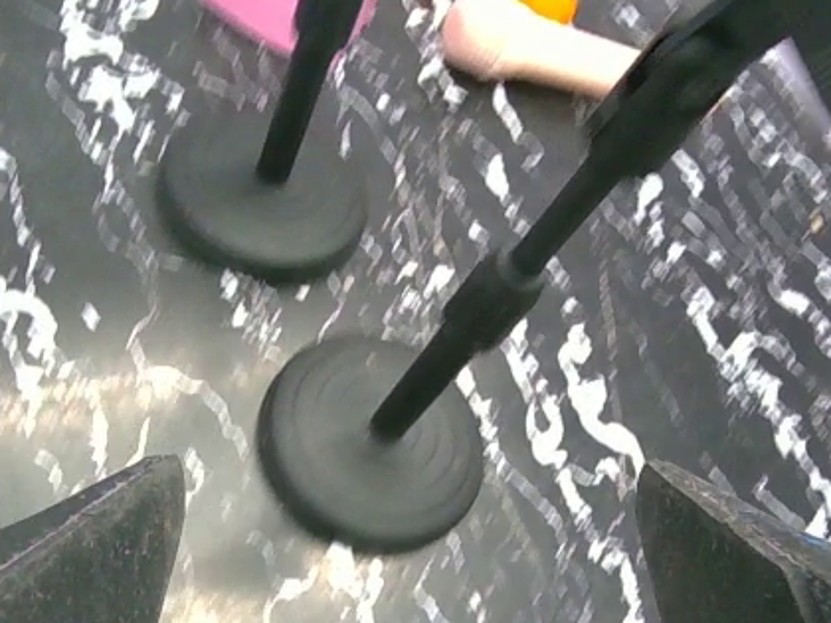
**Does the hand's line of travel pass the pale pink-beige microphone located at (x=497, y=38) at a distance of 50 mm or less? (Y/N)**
N

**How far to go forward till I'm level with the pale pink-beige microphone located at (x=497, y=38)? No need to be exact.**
0.41 m

